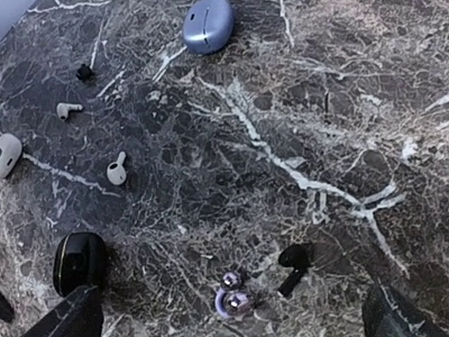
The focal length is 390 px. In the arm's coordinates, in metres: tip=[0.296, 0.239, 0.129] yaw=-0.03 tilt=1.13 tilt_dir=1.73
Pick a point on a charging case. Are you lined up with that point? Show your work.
Charging case: at (81, 254)
Going straight down, the gripper lands at: (319, 333)
Error right in the picture ≈ -0.161 m
Error up in the picture ≈ 0.057 m
Picture right, in the arm's axes = (cos(yaw), sin(yaw)) = (cos(-0.03), sin(-0.03)) = (1.000, -0.030)
Picture up, in the arm's axes = (-sin(yaw), cos(yaw)) = (0.030, 1.000)
Move = error right × picture right + error up × picture up = -0.161 × (1.000, -0.030) + 0.057 × (0.030, 1.000) = (-0.159, 0.062) m
Target = tip + move = (0.296, 0.239) + (-0.159, 0.062) = (0.137, 0.301) m
Length of the move = √((-0.159)² + 0.062²) = 0.171 m
Lined up (within 0.02 m)? 0.171 ≥ 0.02, so no
